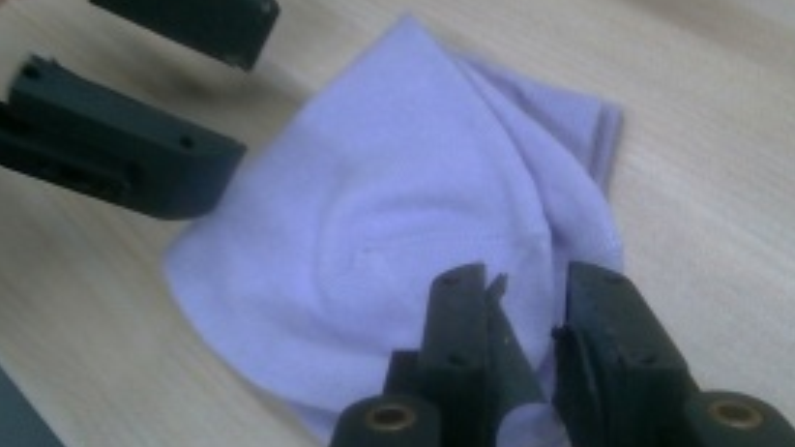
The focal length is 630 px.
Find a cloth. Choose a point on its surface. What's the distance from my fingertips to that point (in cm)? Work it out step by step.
Where the fingertips would meet: pixel (518, 309), depth ≈ 11.2 cm
Cloth: pixel (433, 169), depth ≈ 11.9 cm
Ahead = object depth - fingertip depth = 11.9 - 11.2 = 0.7 cm
Right of the fingertips ≈ -1.5 cm
Down from the fingertips ≈ -2.6 cm
Straight-line distance = √(ahead² + right² + down²) = √(0.7² + (-1.5)² + (-2.6)²) = 3.1 cm
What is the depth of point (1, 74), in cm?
21.0
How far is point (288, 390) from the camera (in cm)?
12.6
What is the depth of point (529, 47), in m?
0.16
